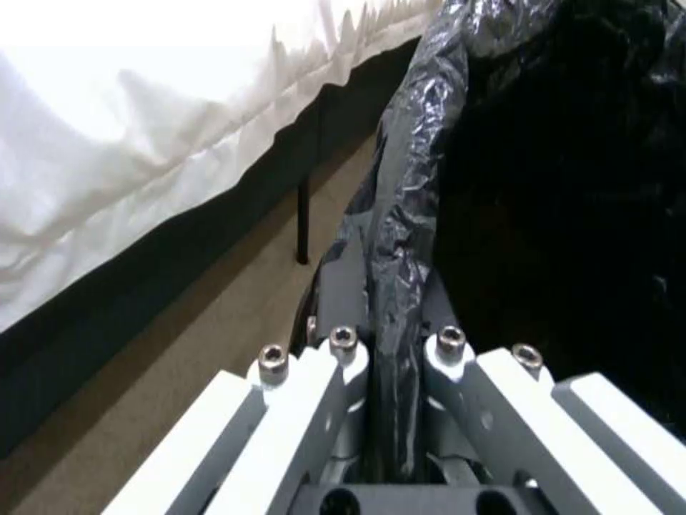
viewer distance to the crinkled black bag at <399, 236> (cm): 10.7
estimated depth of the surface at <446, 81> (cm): 12.2
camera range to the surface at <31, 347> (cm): 28.9
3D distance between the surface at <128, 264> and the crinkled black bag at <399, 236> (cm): 33.6
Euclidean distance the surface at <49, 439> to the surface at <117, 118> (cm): 46.1
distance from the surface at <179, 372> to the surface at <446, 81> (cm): 60.3
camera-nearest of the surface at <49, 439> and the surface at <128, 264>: surface at <128, 264>
